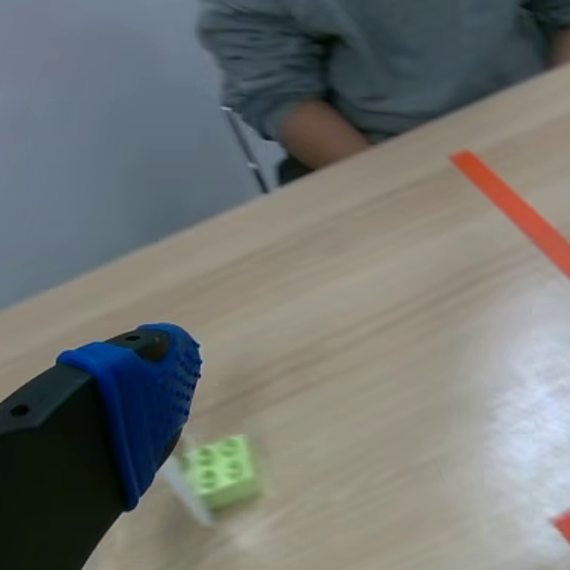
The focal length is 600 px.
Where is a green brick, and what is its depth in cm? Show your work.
Pixel: (220, 468)
Endpoints: (191, 483), (254, 463)
Apparent span = sqrt((254 - 191)^2 + (483 - 463)^2) = 66 px
Physical span ≈ 3.8 cm
Depth = focal length * physical span / apparent span = 600 * 3.8 / 66 = 34.5 cm
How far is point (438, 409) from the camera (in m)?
0.36
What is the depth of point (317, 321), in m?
0.43
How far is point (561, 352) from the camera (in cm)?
36.3
